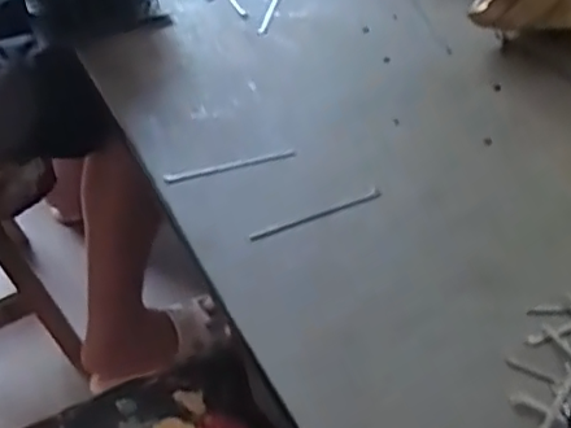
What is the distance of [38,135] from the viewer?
2.627 ft

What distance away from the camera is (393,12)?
0.80 metres

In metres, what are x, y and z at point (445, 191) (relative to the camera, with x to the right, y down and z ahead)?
(0.128, -0.018, 0.585)

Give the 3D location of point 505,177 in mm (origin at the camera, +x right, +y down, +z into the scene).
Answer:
(179, -30, 598)

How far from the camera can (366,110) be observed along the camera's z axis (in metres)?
0.65

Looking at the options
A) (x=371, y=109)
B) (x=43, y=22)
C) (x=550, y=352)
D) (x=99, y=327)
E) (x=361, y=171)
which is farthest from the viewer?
(x=99, y=327)

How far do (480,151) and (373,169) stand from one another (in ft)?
0.32

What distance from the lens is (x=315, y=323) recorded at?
497mm

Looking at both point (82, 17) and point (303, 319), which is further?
point (82, 17)

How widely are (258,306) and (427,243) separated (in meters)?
0.14

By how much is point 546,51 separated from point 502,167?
190 millimetres

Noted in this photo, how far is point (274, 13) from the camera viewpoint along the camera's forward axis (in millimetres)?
789

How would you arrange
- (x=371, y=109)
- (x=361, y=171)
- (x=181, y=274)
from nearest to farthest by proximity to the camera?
(x=361, y=171) → (x=371, y=109) → (x=181, y=274)

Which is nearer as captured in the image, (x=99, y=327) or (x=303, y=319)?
(x=303, y=319)

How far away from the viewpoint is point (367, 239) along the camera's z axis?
1.802ft

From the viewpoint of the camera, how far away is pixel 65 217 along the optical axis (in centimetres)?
124.8

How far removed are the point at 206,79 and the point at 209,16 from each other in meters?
0.14

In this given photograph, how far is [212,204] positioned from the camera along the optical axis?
0.56 metres

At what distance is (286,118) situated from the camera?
63.6 centimetres

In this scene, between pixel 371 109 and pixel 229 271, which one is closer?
pixel 229 271

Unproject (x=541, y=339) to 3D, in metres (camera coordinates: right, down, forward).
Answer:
(0.163, 0.080, 0.469)

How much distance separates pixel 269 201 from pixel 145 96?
199mm

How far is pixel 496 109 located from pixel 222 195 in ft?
0.87
